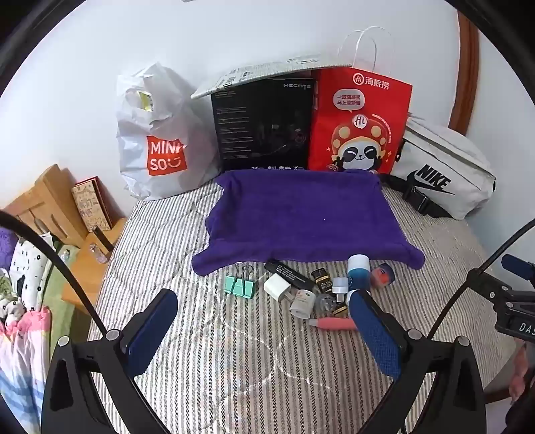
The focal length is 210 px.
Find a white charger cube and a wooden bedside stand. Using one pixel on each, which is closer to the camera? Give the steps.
White charger cube: at (276, 285), depth ≈ 27.3 cm
Wooden bedside stand: at (93, 273), depth ≈ 49.9 cm
Comparison: 27.3 < 49.9
Closer: white charger cube
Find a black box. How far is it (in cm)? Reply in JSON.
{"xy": [262, 119], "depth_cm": 38.4}
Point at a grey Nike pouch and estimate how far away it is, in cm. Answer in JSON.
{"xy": [426, 147], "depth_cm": 35.2}
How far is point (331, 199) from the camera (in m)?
0.418
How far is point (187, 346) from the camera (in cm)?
23.7
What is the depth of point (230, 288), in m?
0.288
